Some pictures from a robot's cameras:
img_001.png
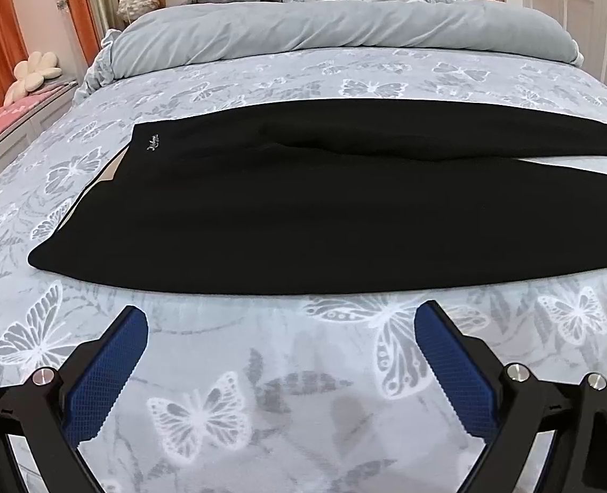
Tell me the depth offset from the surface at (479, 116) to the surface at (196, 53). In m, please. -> 0.477 m
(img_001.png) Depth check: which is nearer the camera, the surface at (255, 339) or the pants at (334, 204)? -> the surface at (255, 339)
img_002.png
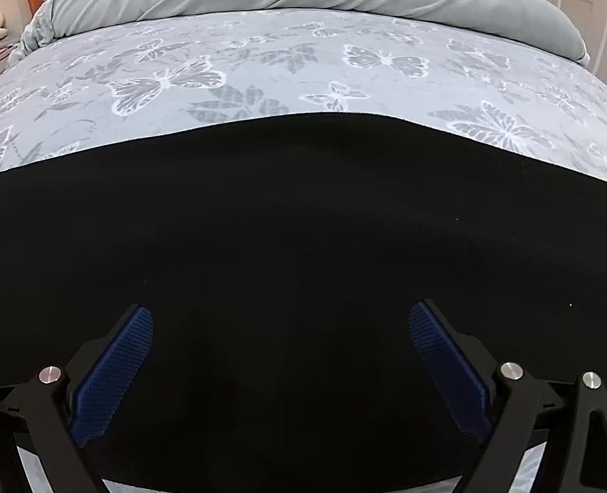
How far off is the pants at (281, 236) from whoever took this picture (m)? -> 0.168 m
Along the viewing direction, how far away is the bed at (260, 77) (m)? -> 0.335 m
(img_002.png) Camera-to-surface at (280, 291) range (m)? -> 0.152 m
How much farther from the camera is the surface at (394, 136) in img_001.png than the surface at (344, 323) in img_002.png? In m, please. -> 0.201 m
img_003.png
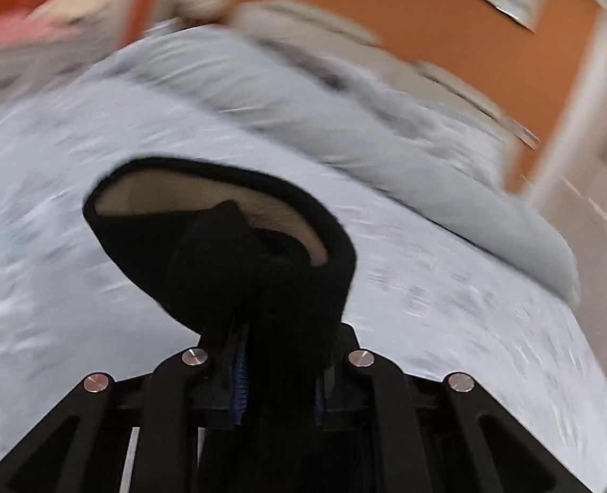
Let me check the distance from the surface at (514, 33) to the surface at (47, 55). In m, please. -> 2.737 m
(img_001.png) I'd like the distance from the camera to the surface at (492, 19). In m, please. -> 0.688 m
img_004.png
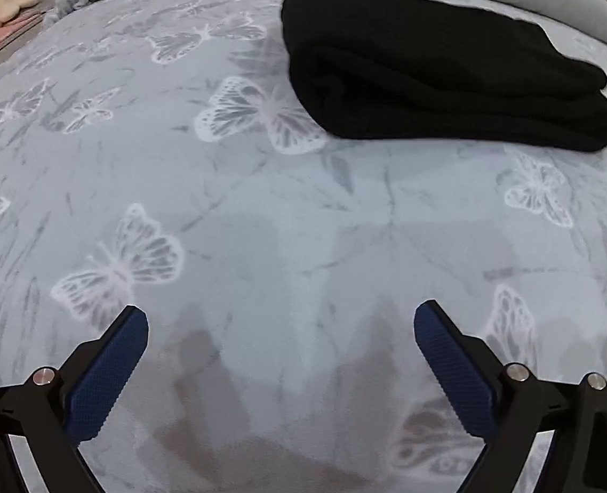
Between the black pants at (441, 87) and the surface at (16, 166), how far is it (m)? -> 0.335 m
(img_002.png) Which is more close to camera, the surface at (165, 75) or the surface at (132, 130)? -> the surface at (132, 130)
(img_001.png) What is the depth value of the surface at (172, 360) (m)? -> 0.217 m
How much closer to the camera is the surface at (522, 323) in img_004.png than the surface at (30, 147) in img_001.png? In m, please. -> 0.481 m
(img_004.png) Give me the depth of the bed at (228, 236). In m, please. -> 0.158 m
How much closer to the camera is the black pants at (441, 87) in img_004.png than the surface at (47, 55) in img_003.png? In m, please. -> 0.862 m
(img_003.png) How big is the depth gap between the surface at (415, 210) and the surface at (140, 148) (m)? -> 0.338 m
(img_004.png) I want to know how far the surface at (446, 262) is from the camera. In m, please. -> 0.148 m
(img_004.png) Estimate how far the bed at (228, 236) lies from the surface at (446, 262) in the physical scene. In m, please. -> 0.107 m
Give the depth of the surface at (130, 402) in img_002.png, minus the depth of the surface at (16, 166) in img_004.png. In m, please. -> -0.075 m
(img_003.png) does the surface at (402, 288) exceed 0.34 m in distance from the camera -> yes
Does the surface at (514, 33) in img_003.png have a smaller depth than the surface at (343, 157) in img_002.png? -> no
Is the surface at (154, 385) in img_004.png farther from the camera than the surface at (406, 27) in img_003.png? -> no
